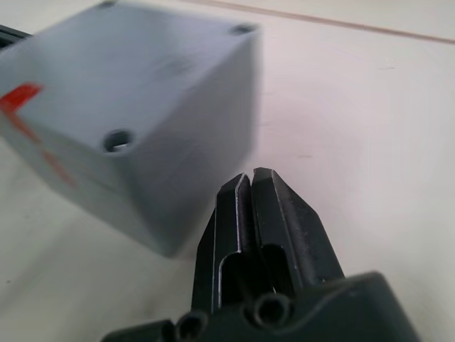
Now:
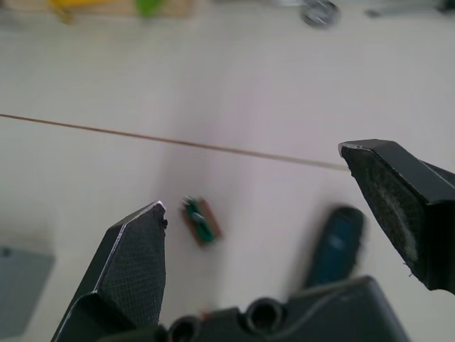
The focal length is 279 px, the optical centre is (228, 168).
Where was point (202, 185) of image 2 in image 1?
out of view
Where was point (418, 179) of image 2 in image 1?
on the gripper
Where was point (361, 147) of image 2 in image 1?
on the gripper
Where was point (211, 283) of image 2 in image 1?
out of view
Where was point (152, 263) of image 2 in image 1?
on the gripper
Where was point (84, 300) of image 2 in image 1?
on the gripper
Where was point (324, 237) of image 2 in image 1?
out of view
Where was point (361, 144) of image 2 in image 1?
on the gripper
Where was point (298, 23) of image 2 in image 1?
out of view
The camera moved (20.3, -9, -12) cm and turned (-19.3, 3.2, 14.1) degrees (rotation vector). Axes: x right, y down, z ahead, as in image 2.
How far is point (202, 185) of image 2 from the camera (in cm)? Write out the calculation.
Match in image 1: out of view, so can't triangulate
Depth ≈ 26.8 cm
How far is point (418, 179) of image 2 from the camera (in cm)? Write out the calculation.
Match in image 1: it moves with the camera, so can't triangulate
Depth ≈ 6.5 cm
